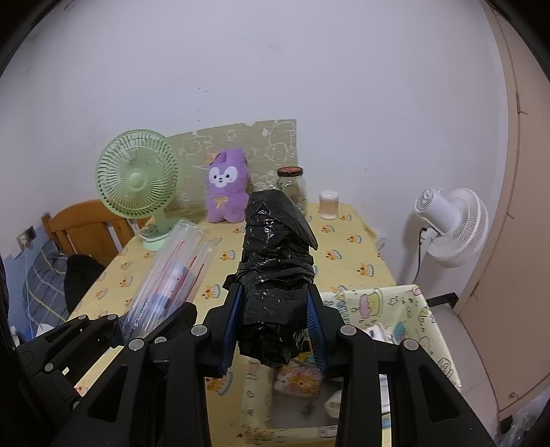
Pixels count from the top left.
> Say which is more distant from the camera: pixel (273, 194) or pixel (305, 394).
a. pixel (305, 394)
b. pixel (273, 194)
a. pixel (305, 394)
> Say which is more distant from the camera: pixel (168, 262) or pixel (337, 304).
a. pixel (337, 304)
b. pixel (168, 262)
a. pixel (337, 304)
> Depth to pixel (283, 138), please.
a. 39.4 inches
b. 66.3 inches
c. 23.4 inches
c. 23.4 inches
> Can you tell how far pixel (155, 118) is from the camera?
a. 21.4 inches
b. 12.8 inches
a. 21.4 inches
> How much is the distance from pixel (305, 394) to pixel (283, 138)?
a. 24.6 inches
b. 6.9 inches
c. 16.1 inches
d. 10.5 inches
a. 24.6 inches
